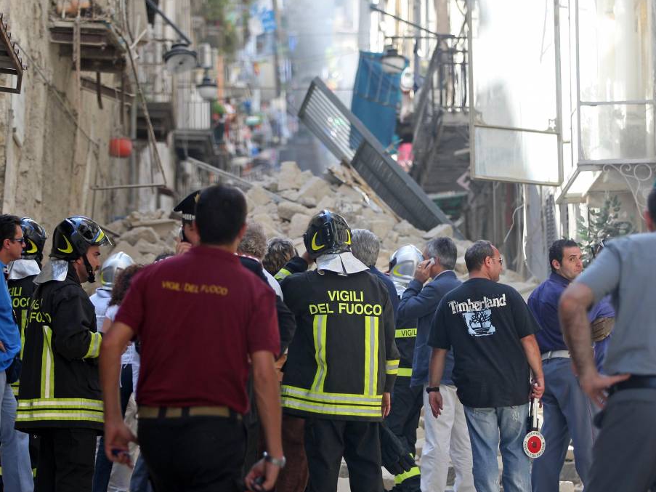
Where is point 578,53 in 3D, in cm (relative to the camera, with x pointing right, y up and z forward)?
(292, 224, 2898)

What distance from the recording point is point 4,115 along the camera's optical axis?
84.8 ft

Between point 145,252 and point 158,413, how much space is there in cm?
2856

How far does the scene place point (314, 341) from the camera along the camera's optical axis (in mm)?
14348

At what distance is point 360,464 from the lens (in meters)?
14.4

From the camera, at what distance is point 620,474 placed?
31.6ft

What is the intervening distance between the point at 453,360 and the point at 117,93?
20361mm

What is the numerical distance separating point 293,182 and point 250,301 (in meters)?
38.9

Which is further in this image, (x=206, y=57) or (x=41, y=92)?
(x=206, y=57)

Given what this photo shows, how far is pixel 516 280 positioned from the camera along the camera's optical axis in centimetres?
3681

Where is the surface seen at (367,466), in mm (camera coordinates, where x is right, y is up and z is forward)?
(227, -1271, 14399)

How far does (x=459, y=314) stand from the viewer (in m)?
16.4

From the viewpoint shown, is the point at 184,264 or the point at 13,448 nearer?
the point at 184,264

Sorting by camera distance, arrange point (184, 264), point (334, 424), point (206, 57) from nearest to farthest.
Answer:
1. point (184, 264)
2. point (334, 424)
3. point (206, 57)

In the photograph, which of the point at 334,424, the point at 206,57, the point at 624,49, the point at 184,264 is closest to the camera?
the point at 184,264

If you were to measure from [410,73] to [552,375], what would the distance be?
51.5 metres

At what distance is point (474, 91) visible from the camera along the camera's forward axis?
3188 centimetres

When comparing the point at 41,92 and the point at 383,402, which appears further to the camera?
the point at 41,92

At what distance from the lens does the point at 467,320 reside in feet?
53.4

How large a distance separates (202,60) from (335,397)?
62.4m

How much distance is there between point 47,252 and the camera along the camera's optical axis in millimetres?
29816

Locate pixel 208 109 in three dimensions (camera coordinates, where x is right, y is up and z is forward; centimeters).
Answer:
(-329, 375, 6842)

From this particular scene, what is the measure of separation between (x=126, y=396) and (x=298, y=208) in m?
23.4
